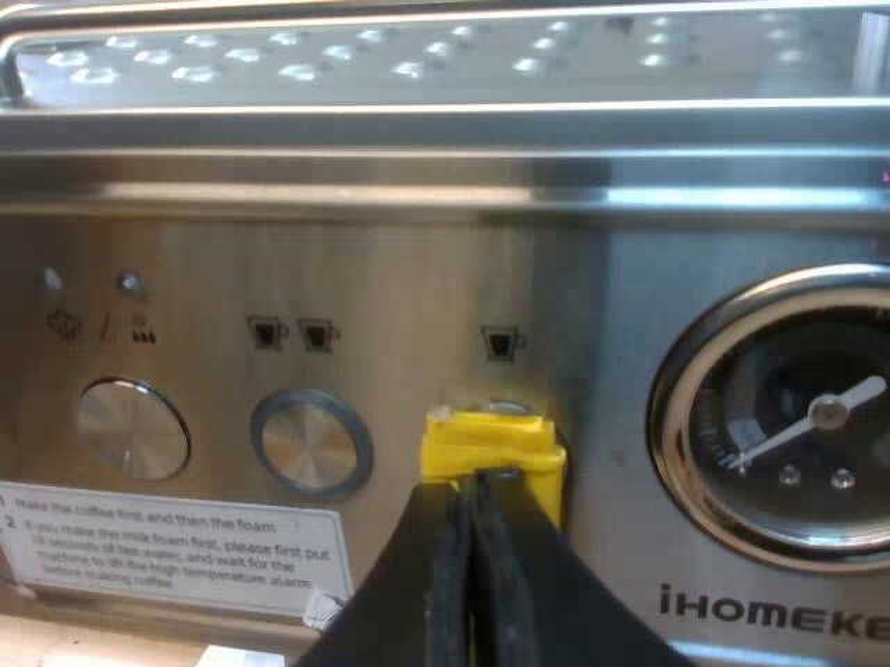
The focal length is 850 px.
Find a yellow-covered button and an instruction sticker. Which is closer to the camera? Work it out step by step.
Yellow-covered button: pixel (494, 442), depth ~ 12.2 cm
Instruction sticker: pixel (167, 544), depth ~ 15.0 cm
Comparison: 12.2 < 15.0
Closer to the camera: yellow-covered button
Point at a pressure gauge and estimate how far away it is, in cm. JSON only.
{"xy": [821, 417], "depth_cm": 11.7}
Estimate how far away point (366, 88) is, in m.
0.108
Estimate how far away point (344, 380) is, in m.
0.125
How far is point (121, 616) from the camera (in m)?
0.162
